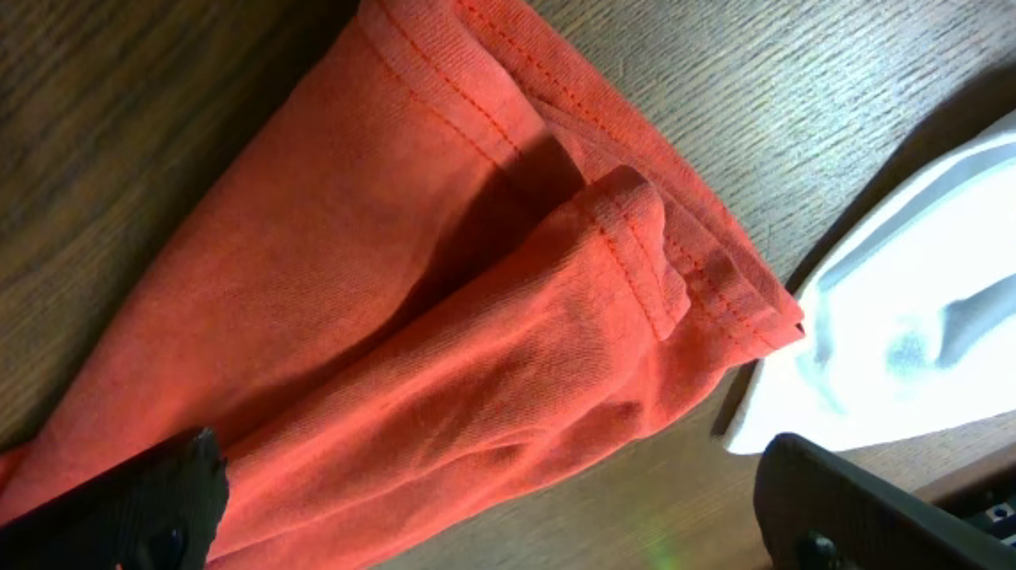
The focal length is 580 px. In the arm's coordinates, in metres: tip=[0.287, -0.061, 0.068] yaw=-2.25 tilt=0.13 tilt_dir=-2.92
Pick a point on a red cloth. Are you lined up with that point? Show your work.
Red cloth: pixel (457, 288)
Going straight down, the gripper lands at: (469, 289)
Error right in the image ~ -0.003 m
Error up in the image ~ -0.005 m
Image right, in the arm's axes = (cos(yaw), sin(yaw)) = (cos(-2.25), sin(-2.25)) = (-0.628, -0.778)
Image up, in the arm's axes = (-sin(yaw), cos(yaw)) = (0.778, -0.628)
Move = error right * image right + error up * image up = -0.003 * (-0.628, -0.778) + (-0.005) * (0.778, -0.628) = (-0.002, 0.005) m
New position = tip + move = (0.287, -0.061) + (-0.002, 0.005) = (0.285, -0.056) m
Distance to move = sqrt((-0.002)**2 + 0.005**2) = 0.005 m
Lined up (within 0.02 m)? 0.005 < 0.02, so yes
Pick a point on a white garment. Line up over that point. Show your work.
White garment: pixel (928, 354)
Going straight down, the gripper lands at: (469, 289)
Error right in the image ~ 0.155 m
Error up in the image ~ -0.047 m
Image right, in the arm's axes = (cos(yaw), sin(yaw)) = (cos(-2.25), sin(-2.25)) = (-0.628, -0.778)
Image up, in the arm's axes = (-sin(yaw), cos(yaw)) = (0.778, -0.628)
Move = error right * image right + error up * image up = 0.155 * (-0.628, -0.778) + (-0.047) * (0.778, -0.628) = (-0.134, -0.091) m
New position = tip + move = (0.287, -0.061) + (-0.134, -0.091) = (0.153, -0.152) m
Distance to move = sqrt((-0.134)**2 + (-0.091)**2) = 0.162 m
Lined up to begin with (within 0.02 m)? 0.162 >= 0.02, so no
